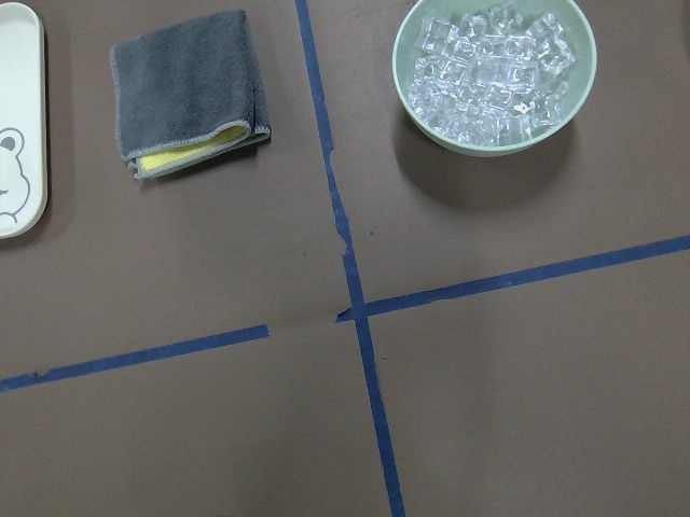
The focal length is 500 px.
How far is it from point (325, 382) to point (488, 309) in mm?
132

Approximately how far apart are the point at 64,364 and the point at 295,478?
20.8cm

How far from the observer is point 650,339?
34.6 centimetres

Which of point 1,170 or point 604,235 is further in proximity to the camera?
point 1,170

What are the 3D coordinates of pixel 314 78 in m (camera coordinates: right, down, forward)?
(-0.027, -0.149, 0.414)

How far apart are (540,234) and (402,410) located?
164 millimetres

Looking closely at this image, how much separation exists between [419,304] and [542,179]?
132 millimetres

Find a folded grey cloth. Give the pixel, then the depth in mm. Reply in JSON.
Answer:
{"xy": [189, 86], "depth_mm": 411}

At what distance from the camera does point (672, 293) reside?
0.349 metres

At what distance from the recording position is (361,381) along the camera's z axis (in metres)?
0.367

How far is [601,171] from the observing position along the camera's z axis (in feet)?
1.214

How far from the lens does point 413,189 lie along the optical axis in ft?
1.269

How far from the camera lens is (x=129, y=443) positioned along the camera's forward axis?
0.382 m

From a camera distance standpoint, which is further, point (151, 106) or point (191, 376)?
point (151, 106)

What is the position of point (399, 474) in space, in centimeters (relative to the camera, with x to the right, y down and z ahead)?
(3.8, 15.4, 35.3)

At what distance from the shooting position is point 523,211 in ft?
1.223

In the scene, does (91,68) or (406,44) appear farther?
(91,68)

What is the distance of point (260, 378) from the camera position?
378 millimetres
